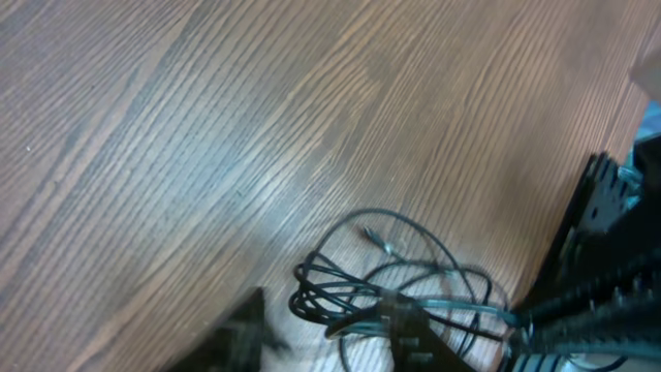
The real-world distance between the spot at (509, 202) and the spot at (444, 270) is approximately 12.6 cm.
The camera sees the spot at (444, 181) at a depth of 38.7 cm.
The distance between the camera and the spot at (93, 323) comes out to 26.9 cm.
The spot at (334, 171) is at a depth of 34.7 cm.
